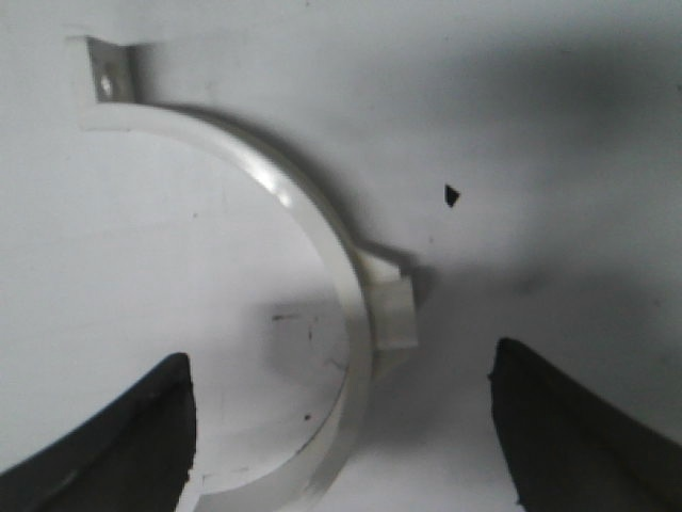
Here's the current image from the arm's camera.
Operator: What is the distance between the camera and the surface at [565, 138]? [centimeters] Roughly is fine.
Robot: It's roughly 14 cm from the lens.
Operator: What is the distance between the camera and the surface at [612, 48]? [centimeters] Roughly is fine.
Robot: It's roughly 13 cm from the lens.
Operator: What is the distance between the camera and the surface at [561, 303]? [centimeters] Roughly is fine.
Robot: It's roughly 15 cm from the lens.
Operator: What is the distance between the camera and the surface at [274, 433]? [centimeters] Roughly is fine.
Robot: It's roughly 16 cm from the lens.
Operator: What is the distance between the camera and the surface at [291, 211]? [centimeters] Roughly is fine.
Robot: It's roughly 13 cm from the lens.
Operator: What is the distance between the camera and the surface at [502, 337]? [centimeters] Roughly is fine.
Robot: It's roughly 15 cm from the lens.
